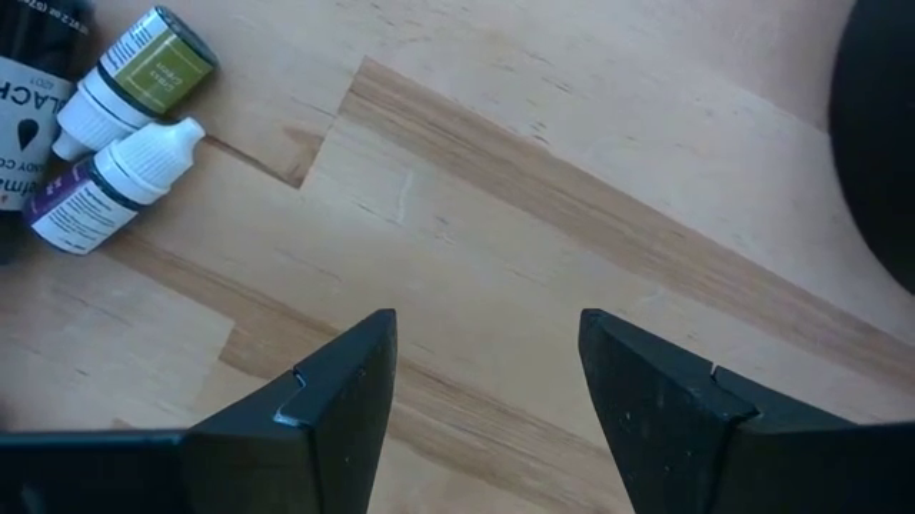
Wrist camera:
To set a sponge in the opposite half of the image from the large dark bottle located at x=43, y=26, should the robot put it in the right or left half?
right
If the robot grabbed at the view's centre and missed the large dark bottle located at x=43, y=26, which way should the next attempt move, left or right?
left
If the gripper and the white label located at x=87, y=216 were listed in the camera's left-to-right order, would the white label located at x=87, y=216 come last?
no
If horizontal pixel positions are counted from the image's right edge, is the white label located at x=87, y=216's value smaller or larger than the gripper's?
larger
